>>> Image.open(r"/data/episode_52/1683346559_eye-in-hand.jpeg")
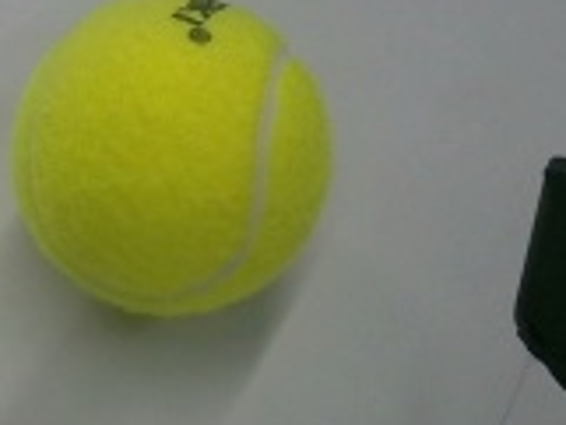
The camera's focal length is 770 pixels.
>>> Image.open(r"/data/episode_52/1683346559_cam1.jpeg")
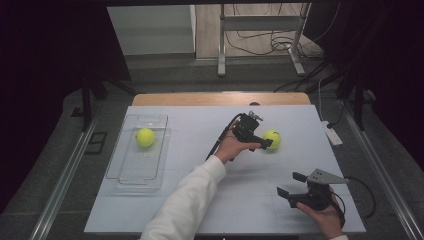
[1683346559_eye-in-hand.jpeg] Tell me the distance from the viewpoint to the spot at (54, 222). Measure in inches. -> ~5.5 inches
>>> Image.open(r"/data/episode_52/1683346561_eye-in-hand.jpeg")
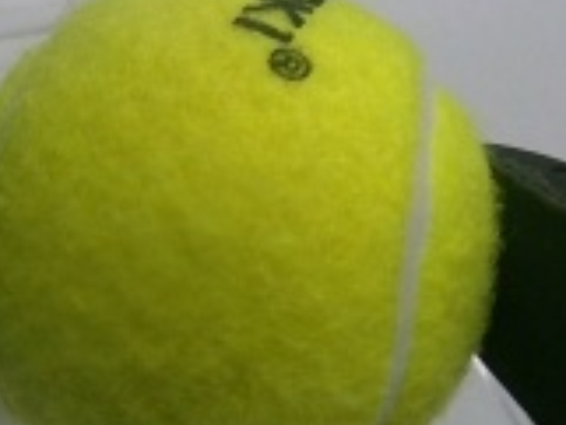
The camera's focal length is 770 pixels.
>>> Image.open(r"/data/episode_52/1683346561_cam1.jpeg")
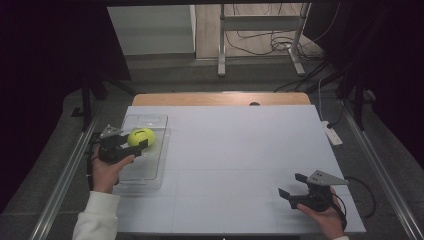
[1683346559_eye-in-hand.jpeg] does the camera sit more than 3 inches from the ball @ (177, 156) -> yes
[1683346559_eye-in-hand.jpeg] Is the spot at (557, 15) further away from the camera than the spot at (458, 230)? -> yes
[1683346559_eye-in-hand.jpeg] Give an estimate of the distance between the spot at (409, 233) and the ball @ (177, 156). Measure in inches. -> ~4.0 inches
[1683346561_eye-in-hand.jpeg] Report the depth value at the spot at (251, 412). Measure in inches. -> ~2.5 inches
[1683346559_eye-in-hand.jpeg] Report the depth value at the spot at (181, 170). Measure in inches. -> ~5.2 inches
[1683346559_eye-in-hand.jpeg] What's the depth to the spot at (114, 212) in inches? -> ~5.3 inches
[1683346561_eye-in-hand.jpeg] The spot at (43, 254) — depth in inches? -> ~2.5 inches
